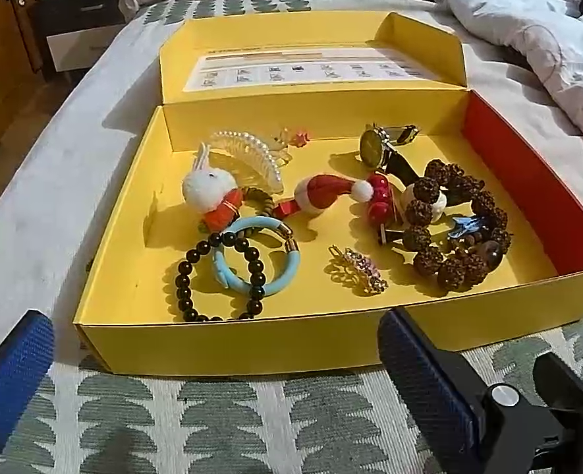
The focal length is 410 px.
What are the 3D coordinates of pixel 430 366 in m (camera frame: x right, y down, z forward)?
(0.034, 0.030, 0.089)

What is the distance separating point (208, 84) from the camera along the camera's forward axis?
407mm

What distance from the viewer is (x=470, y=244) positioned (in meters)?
0.28

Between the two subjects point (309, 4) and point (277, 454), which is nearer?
point (277, 454)

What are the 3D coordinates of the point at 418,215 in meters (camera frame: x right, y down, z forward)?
(0.085, -0.013, 0.263)

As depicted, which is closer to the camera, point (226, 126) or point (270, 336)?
point (270, 336)

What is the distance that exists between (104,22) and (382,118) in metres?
1.36

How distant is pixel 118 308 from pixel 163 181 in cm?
15.9

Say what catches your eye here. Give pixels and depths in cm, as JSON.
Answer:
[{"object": "yellow box", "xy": [273, 343], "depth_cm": 20.5}, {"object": "bed", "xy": [207, 461], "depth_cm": 20.0}]

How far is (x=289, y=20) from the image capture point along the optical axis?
1.834ft

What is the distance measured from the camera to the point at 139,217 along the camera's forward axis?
0.29 metres

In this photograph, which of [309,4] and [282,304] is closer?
[282,304]

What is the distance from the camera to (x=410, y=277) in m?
0.27

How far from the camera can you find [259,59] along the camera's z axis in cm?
48.5

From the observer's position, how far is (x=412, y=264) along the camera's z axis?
0.28m

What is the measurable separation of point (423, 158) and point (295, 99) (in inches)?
5.40

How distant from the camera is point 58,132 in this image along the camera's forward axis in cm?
43.5

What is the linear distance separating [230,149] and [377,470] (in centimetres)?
29.7
